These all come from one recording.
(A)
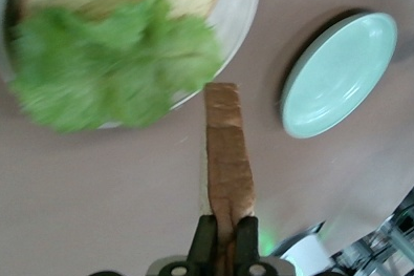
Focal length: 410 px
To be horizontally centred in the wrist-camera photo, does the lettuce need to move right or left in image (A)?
right
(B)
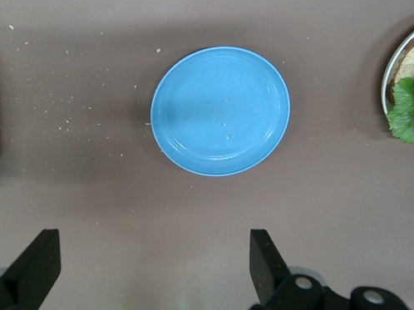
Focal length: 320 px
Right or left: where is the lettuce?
right
